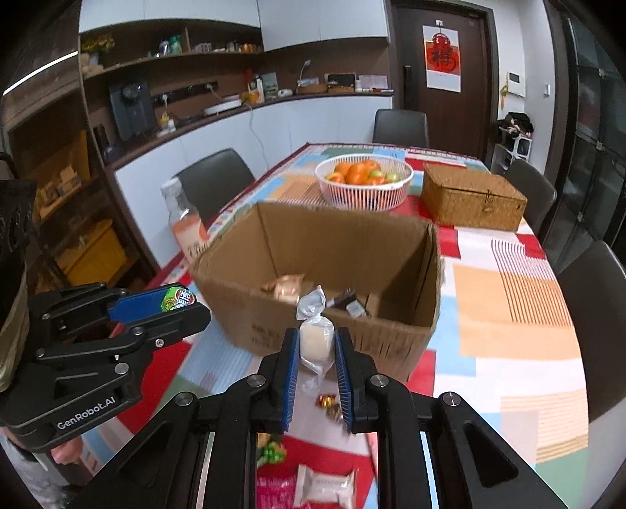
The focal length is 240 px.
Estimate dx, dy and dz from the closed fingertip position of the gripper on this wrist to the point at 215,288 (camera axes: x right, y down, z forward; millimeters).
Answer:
(-96, -19, 84)

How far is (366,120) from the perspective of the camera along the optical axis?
5.308ft

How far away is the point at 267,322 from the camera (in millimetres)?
214

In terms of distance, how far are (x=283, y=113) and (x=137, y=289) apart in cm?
170.3

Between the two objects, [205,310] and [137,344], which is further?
[205,310]

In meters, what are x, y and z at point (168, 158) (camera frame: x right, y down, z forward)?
(-0.690, -0.517, 0.882)

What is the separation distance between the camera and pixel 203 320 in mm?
128

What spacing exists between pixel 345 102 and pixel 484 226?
1.651 m

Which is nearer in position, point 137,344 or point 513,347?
point 137,344

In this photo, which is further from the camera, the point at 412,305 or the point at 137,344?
the point at 412,305

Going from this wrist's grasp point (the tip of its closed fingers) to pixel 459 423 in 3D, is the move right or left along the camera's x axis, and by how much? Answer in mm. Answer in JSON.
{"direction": "right", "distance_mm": 41}

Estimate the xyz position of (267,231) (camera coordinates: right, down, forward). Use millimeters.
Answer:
(-71, -55, 343)

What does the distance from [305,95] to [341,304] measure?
197.8 cm

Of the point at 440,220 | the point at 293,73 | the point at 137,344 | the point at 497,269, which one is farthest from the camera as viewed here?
the point at 293,73

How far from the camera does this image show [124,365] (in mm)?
67

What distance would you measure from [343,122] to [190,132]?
4.043 ft

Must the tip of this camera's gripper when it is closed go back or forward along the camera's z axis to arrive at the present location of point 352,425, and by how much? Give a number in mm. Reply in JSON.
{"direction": "back", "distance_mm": 65}

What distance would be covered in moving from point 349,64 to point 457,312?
219.5 centimetres

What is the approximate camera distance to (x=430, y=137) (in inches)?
75.70

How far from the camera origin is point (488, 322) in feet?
0.979

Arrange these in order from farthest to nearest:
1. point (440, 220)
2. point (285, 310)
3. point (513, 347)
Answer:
point (440, 220) → point (513, 347) → point (285, 310)

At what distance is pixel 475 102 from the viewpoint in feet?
4.842

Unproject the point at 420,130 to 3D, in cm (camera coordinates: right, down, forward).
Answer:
(70.9, -95.1, 133.3)

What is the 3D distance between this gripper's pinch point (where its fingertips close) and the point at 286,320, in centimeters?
7.2

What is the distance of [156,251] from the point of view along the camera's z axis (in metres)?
0.939

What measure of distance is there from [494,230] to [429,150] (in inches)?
26.52

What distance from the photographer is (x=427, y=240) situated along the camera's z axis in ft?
0.814
